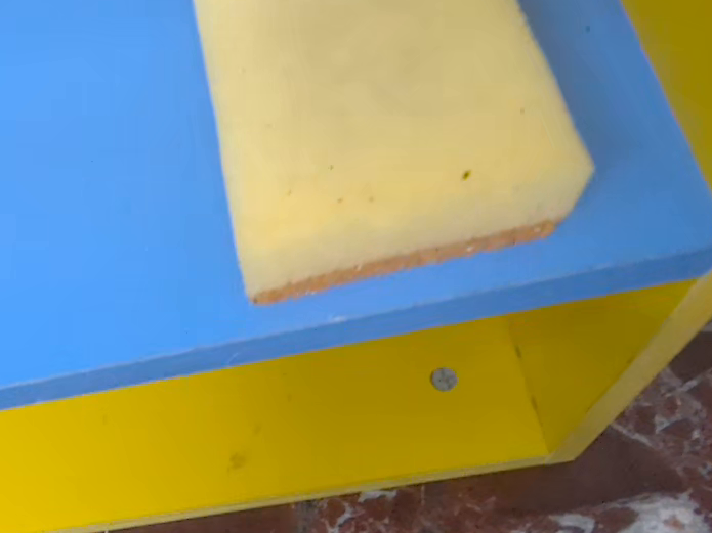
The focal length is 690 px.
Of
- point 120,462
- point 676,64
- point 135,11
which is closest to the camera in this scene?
point 676,64

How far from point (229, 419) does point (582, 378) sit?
0.13 metres

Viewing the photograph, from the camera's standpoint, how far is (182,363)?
165 mm

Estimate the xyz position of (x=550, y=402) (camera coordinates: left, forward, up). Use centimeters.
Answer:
(-6.8, 28.2, -4.9)

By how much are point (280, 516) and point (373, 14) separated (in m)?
0.18

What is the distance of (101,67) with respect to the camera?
20.5 cm

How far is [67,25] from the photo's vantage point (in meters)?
0.21

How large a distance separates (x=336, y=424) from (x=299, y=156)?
5.91 inches

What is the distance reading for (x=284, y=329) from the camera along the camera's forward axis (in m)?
0.17

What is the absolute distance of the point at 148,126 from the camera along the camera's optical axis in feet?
0.64

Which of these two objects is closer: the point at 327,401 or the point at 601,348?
the point at 601,348

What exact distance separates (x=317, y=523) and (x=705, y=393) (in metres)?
0.16

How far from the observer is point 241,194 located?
0.16m

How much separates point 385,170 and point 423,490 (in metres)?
0.17

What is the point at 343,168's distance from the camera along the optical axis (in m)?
0.16

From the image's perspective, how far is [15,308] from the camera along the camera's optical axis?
0.542 feet

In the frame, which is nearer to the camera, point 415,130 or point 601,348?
point 415,130

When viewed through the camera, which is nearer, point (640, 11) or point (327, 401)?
point (640, 11)

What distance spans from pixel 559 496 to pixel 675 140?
5.81 inches

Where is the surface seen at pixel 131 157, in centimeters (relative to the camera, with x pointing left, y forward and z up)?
(6.2, 18.9, 2.9)

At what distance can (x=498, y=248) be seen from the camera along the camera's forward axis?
177 millimetres

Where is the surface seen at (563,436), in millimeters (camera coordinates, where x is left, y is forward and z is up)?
(-71, 274, -59)

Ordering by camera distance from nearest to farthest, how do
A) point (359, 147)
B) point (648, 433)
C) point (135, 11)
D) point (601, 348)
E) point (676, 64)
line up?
point (359, 147)
point (676, 64)
point (135, 11)
point (601, 348)
point (648, 433)
